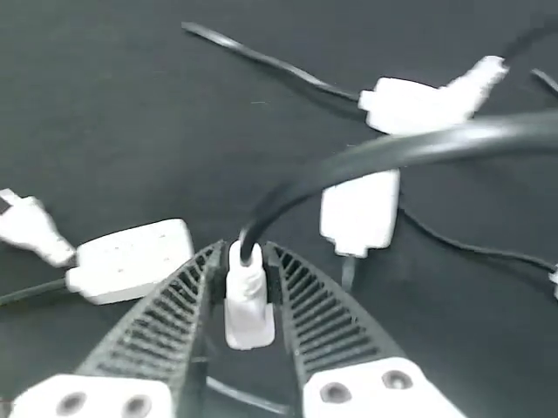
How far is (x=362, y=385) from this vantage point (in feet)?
0.247

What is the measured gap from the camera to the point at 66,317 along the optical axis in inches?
7.64

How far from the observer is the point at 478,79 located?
201 millimetres

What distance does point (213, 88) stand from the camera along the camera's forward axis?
0.841 feet

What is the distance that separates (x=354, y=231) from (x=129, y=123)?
0.495ft

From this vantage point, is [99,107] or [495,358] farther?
[99,107]

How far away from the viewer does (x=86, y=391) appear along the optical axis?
0.072m

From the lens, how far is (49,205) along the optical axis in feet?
0.719

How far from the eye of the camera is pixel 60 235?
0.212m

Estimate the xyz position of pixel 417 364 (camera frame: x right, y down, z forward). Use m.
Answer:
(0.067, 0.076, 0.187)

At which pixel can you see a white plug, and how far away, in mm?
[247, 305], 119 mm

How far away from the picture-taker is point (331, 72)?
26.3 centimetres

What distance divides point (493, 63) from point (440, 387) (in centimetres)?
15.6

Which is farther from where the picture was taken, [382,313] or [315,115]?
[315,115]

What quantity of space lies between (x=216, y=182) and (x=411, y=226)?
0.111 metres

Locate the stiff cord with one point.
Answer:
(348, 165)

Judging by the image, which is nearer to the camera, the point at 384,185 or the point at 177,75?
the point at 384,185

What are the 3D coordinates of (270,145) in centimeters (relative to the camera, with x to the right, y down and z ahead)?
(-0.2, -3.4, 23.8)
